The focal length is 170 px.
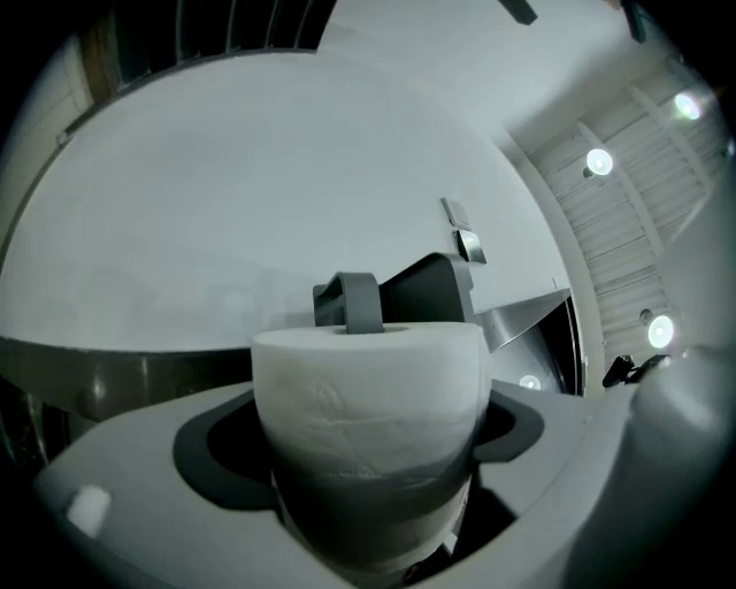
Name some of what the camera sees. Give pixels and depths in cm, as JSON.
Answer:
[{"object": "white toilet paper roll", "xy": [365, 397], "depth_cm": 6.6}]

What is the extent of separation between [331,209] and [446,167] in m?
0.663

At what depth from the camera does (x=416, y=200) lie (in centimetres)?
44.9

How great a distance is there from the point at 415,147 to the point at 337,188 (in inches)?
19.49

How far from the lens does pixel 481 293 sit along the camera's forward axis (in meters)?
0.478

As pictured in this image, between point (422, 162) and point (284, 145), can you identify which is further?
point (422, 162)

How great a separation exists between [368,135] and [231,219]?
49.9 centimetres

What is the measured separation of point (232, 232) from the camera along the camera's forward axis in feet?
0.731

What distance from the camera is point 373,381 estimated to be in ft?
0.215

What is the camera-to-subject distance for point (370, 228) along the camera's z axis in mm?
344

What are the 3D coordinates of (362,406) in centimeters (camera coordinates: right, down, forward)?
(-0.2, 4.8, 6.5)

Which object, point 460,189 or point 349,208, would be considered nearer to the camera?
point 349,208

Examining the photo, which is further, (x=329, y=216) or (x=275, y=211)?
(x=329, y=216)

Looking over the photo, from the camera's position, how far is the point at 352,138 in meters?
0.403

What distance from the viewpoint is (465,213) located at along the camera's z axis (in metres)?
0.565

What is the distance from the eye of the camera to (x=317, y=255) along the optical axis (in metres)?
0.278

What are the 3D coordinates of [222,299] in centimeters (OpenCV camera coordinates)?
(-20.3, 1.0, 19.9)

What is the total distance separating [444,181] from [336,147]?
1.437 ft
